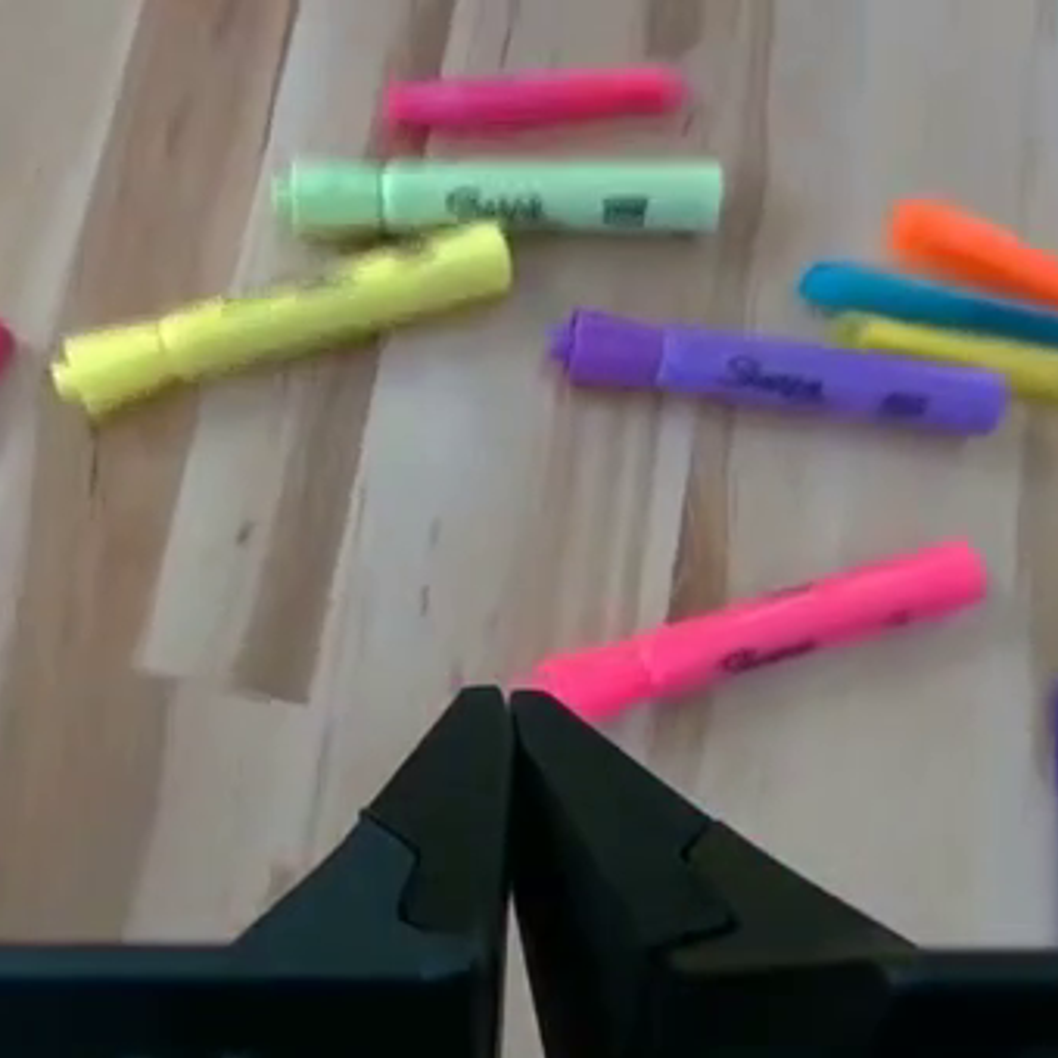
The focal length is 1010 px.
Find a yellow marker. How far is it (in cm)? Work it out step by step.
Pixel: (402, 281)
Edge pixels: (56, 386), (505, 248)
Span in pixels = √((505 - 56)² + (386 - 248)²) = 470 px
Physical span ≈ 12.0 cm
Depth = focal length × physical span / span in pixels = 1010 × 12.0 / 470 = 25.8 cm
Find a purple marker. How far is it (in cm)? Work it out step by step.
Pixel: (770, 371)
Edge pixels: (550, 342), (1007, 400)
Span in pixels = √((1007 - 550)² + (400 - 342)²) = 461 px
Physical span ≈ 12.3 cm
Depth = focal length × physical span / span in pixels = 1010 × 12.3 / 461 = 26.9 cm
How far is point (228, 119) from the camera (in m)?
0.282
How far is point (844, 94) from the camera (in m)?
0.298
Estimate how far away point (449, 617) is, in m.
0.261
